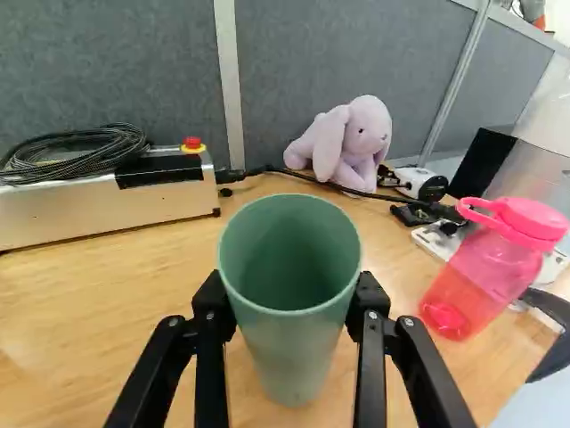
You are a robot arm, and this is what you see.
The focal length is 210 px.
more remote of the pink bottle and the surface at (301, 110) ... The surface at (301, 110)
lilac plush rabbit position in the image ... (363, 137)
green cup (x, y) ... (295, 352)
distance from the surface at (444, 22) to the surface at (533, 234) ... 82.9cm
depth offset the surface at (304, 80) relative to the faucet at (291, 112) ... Faucet not visible
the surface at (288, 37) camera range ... 47.6cm
